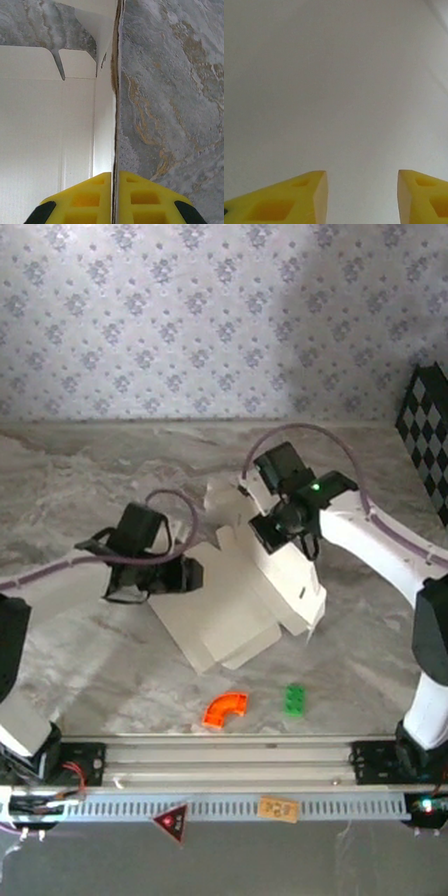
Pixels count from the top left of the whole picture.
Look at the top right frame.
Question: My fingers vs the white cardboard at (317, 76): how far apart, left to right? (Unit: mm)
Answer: Left 25mm

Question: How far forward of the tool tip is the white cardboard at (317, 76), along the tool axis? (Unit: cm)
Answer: 6.4cm

